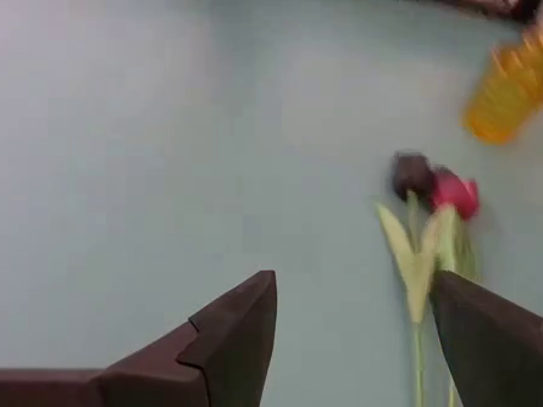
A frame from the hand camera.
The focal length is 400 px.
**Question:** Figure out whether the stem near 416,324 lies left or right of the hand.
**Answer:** right

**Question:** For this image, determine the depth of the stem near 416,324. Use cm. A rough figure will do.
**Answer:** 28

